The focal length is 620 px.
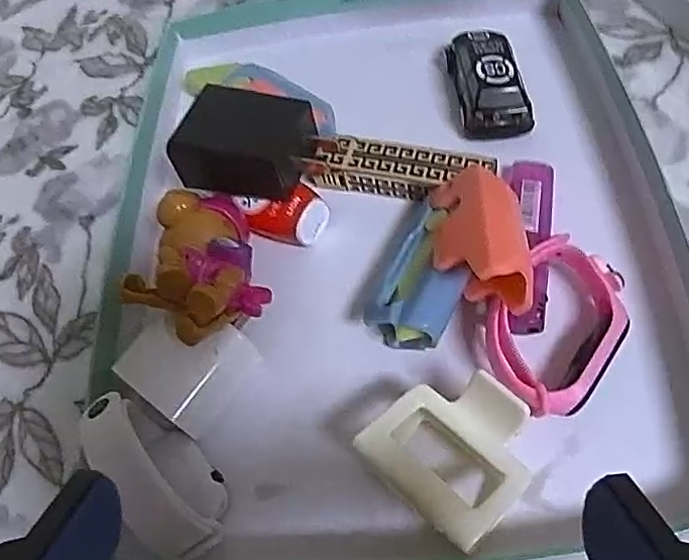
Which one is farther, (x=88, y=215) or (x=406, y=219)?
(x=88, y=215)

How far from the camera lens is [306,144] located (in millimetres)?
257

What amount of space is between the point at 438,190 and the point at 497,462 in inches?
4.47

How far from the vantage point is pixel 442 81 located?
12.17 inches

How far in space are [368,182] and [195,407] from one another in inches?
4.80

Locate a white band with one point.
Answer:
(164, 473)

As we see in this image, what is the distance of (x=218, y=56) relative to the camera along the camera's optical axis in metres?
0.350

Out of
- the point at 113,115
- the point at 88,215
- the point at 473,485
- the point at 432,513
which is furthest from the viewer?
the point at 113,115

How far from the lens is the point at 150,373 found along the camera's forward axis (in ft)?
0.717

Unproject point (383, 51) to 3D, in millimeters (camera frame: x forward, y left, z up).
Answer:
(329, -22, 127)

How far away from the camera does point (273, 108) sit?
9.81 inches

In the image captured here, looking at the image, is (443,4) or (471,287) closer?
(471,287)

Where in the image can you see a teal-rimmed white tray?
(687, 237)

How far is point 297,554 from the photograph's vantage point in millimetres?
204

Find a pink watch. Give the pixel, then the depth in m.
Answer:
[566, 343], 0.226 m

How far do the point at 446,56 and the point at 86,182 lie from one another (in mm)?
205

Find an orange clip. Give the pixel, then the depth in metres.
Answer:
(482,222), 0.208 metres

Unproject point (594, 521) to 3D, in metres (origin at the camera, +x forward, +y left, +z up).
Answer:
(0.098, -0.045, -0.043)

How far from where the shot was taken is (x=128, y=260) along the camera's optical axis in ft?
0.881

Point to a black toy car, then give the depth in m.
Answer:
[487, 82], 0.265 m

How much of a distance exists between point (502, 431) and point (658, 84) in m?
0.219

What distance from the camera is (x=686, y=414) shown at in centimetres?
20.4

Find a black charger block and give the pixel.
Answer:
[238,141]
